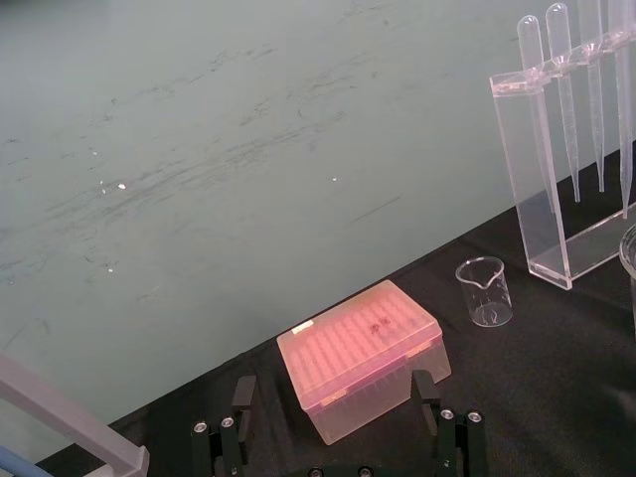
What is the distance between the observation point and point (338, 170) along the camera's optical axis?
26.36 inches

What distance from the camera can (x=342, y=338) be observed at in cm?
32.3

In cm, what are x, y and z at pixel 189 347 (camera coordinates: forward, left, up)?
(68.7, 23.1, -19.0)

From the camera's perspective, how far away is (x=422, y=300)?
1.332ft

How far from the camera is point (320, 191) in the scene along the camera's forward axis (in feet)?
2.203

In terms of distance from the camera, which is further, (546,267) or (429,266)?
(429,266)

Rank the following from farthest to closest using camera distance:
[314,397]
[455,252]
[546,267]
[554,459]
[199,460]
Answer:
[455,252], [546,267], [314,397], [554,459], [199,460]

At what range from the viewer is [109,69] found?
1.733 feet

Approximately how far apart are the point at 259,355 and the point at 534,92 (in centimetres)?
37.0

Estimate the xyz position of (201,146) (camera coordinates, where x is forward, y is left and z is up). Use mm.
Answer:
(592, 181, 139)

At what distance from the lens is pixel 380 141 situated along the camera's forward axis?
67.7cm

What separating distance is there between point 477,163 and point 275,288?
44.8cm

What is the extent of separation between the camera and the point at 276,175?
0.639 metres

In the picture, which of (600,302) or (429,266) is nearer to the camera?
(600,302)

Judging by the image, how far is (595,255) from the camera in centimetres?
32.5

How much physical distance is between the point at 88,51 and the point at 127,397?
55.1 cm

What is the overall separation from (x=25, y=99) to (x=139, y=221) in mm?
210

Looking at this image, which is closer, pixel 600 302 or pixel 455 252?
pixel 600 302

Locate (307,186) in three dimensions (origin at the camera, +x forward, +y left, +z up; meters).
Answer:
(0.661, 0.023, 0.088)

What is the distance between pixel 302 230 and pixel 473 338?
0.401m

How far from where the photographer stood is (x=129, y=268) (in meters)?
0.615

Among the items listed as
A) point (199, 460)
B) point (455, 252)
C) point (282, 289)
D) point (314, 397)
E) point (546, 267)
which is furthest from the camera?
point (282, 289)

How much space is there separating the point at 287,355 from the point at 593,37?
34.3cm
